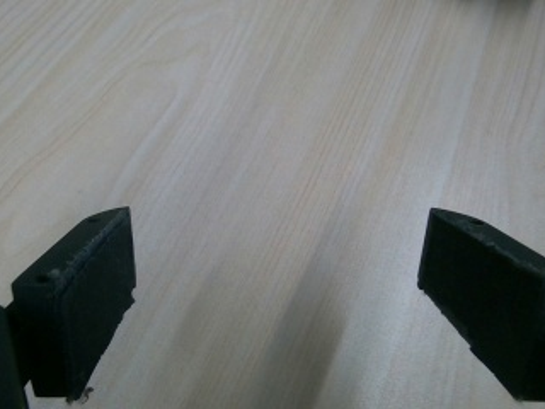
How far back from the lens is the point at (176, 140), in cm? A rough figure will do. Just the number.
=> 16
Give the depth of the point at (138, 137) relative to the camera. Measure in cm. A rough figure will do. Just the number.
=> 16
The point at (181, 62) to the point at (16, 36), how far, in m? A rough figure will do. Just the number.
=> 0.08
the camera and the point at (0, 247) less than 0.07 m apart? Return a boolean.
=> False
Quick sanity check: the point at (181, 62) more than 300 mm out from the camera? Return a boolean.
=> False
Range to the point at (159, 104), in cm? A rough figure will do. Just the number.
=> 16
